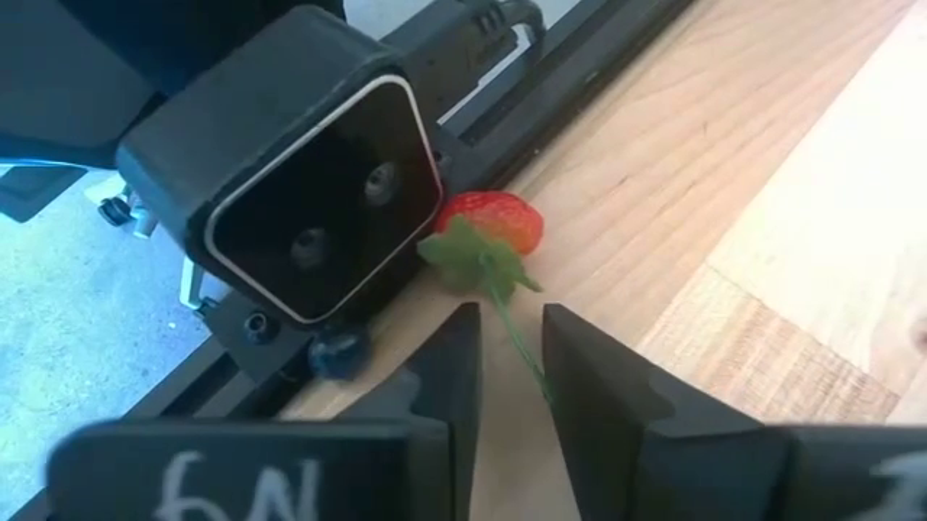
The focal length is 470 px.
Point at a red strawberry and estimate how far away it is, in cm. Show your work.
Position in the image: (500, 214)
Edge pixels: (446, 205), (541, 231)
Apparent size = √((541 - 446)² + (231 - 205)²) = 98 px
True size ≈ 2.3 cm
Distance = focal length · true size / apparent size = 470 · 2.3 / 98 = 11.0 cm
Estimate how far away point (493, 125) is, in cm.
13.3
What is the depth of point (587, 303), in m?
0.113
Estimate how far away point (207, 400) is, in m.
0.109
